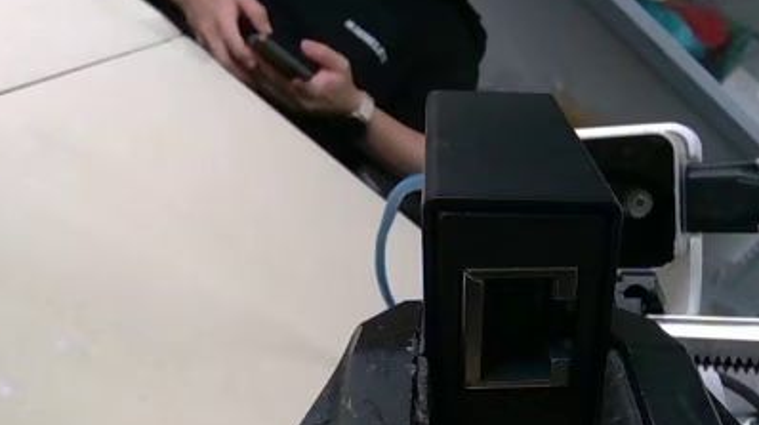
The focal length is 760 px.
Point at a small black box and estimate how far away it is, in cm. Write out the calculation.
Pixel: (523, 216)
Edge pixels: (428, 356), (605, 356)
Apparent span = 605 - 428 = 177 px
Physical span ≈ 1.9 cm
Depth = focal length * physical span / apparent span = 760 * 1.9 / 177 = 8.2 cm
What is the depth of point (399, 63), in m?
1.07
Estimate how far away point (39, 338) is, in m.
0.27
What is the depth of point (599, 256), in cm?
7.9
